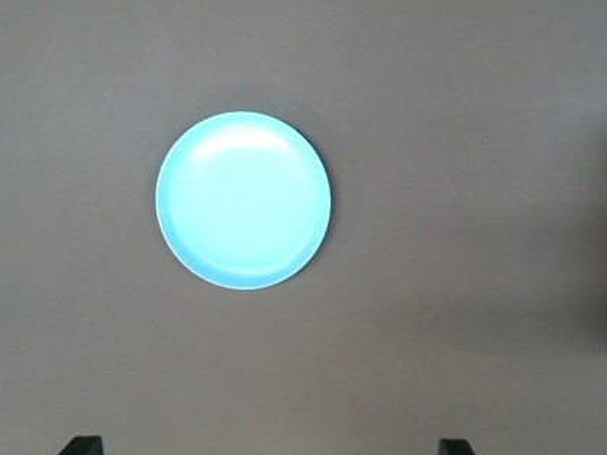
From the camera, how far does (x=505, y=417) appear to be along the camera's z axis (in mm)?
615

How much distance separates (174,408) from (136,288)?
147 mm

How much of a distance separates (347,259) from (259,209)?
108mm

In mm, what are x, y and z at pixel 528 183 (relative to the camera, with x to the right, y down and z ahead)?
(232, -45, 585)

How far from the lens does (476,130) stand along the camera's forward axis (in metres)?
0.58

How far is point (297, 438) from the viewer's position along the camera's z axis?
640mm

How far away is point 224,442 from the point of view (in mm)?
649

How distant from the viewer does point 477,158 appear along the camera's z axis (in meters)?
0.59

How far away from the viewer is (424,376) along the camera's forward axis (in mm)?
618

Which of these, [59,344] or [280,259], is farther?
[59,344]

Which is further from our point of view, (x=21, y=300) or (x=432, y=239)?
(x=21, y=300)

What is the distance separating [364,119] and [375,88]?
0.03 m

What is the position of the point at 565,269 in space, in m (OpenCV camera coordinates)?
(0.275, 0.045, 0.591)

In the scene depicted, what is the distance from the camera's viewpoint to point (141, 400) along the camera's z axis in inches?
25.69

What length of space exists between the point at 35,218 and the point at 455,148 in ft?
1.53

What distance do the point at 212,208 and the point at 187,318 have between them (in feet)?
0.42

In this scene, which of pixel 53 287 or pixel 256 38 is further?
pixel 53 287

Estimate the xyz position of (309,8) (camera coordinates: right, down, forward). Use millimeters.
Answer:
(6, -222, 586)

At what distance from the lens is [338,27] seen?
586 mm

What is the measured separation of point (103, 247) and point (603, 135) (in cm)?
54.4

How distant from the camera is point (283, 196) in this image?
0.60 meters
